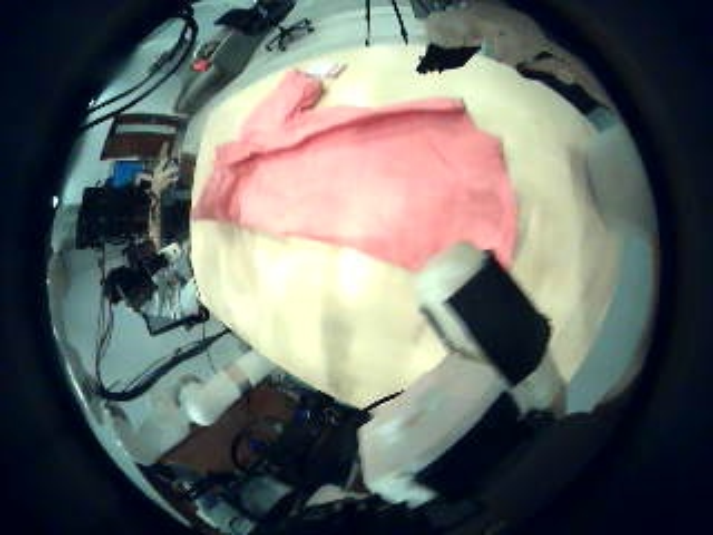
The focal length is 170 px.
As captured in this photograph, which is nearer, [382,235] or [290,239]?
[382,235]

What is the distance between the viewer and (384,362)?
0.883 ft

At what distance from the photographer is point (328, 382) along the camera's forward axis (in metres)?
0.336

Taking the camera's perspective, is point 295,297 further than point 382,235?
Yes

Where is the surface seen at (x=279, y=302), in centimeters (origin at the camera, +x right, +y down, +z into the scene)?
(-15.2, 8.3, 33.8)

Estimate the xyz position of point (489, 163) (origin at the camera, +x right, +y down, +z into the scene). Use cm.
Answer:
(17.4, -12.5, 15.1)

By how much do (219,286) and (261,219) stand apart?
34.3 centimetres

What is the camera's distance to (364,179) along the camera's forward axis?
217 mm

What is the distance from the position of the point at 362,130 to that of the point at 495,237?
229 mm

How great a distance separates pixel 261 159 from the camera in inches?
10.28

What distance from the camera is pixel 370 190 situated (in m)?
0.217

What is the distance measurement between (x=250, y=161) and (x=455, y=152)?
34.7cm

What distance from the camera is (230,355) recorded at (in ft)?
4.873

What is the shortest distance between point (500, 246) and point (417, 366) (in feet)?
0.741

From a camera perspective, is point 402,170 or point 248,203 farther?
point 248,203

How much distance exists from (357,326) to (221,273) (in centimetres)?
42.7

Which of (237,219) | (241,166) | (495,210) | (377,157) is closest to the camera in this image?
(495,210)

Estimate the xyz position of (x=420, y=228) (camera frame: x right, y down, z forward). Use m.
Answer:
(0.089, -0.045, 0.204)

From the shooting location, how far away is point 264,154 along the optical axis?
25.6 centimetres

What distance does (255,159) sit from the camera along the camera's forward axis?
0.857 feet

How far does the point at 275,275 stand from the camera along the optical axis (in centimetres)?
32.7

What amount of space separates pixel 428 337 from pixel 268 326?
0.356m

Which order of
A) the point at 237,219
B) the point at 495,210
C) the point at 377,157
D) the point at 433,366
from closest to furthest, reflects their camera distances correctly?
the point at 495,210
the point at 377,157
the point at 433,366
the point at 237,219
